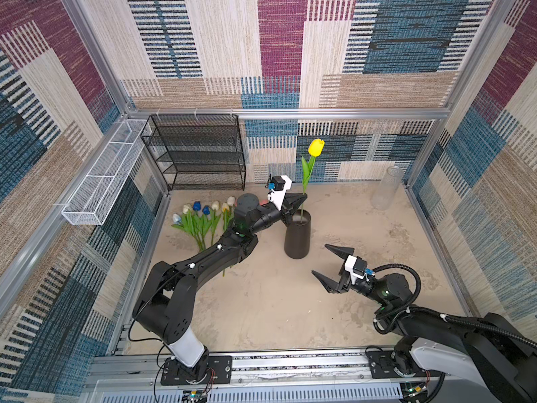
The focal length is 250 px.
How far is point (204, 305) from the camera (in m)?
0.872
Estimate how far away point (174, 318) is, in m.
0.452
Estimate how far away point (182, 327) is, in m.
0.481
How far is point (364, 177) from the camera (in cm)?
128.3
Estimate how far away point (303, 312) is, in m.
0.856
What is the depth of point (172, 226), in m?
1.073
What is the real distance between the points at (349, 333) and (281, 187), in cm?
52.6
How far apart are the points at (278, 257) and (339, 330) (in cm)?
32.4
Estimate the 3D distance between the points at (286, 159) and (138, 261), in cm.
75.9
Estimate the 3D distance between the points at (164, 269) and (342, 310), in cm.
61.7
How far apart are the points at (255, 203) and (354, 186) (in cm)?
74.9
